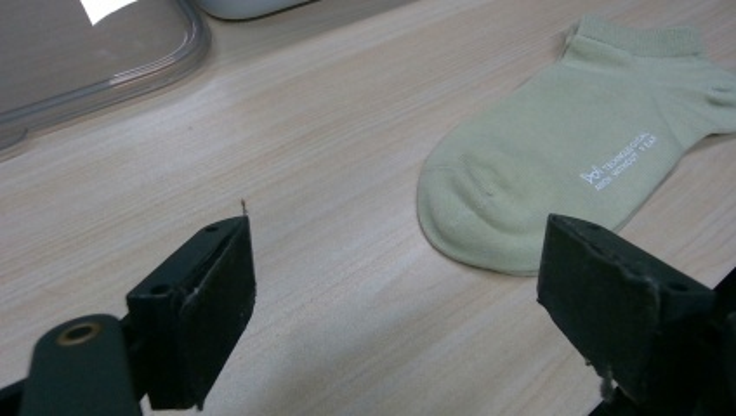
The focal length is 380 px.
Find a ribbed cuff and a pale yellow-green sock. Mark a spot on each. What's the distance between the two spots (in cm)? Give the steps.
Ribbed cuff: pixel (665, 42), depth ≈ 22.0 cm
Pale yellow-green sock: pixel (571, 151), depth ≈ 17.5 cm
Gap in the image plane ≈ 10.7 cm
Depth gap = 22.0 − 17.5 = 4.5 cm
Straight-line distance = √(gap in the image plane² + depth gap²) = √(10.7² + 4.5²) = 11.6 cm
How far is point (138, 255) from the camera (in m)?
0.144
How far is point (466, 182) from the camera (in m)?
0.165
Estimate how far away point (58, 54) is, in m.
0.202
